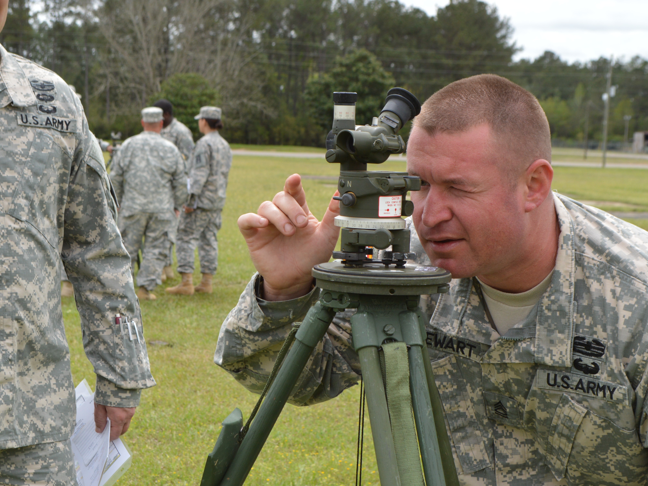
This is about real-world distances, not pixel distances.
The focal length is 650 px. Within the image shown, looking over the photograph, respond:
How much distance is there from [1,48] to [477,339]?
206 centimetres

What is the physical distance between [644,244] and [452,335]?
73 cm

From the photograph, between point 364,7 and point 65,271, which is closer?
point 65,271

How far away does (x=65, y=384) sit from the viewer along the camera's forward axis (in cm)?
238

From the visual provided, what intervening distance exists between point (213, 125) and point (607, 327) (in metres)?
7.68

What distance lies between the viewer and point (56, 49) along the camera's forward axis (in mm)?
58010

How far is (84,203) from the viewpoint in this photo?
251 centimetres

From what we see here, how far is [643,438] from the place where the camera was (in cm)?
207

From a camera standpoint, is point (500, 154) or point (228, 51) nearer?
point (500, 154)

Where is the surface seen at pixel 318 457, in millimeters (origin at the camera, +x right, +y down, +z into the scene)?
(-40, 1462, 4457)

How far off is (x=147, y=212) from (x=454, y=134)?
666 centimetres

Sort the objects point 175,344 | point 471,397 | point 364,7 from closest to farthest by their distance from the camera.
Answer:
point 471,397 < point 175,344 < point 364,7

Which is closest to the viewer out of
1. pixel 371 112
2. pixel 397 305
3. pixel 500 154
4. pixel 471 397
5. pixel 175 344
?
pixel 397 305

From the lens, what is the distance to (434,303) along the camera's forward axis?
2532 mm

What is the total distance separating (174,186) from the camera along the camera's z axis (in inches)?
333

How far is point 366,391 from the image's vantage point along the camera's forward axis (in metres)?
1.54

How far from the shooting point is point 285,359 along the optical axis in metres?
1.74

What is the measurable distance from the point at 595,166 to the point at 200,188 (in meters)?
39.6

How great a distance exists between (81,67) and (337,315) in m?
61.7

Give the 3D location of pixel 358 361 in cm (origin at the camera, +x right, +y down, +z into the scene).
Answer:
(12, 43, 238)

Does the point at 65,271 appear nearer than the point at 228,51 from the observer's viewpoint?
Yes

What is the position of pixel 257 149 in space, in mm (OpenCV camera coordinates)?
(-5259, -7479, 52103)

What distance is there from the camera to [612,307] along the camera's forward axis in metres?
2.13
